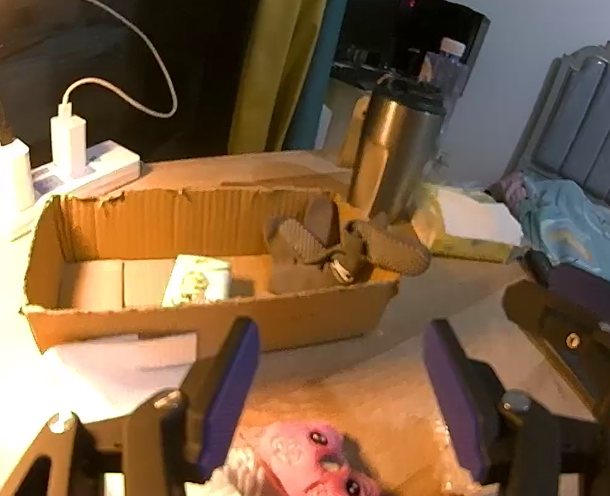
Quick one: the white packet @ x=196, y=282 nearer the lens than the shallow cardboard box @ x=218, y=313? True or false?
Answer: false
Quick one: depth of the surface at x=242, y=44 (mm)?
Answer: 856 millimeters
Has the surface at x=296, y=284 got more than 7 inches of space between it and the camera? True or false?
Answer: true
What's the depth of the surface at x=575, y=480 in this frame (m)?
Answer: 0.205 meters
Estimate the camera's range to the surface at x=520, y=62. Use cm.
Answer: 157.9 centimeters
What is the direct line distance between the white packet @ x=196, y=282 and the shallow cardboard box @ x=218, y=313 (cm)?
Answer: 6.8 centimeters
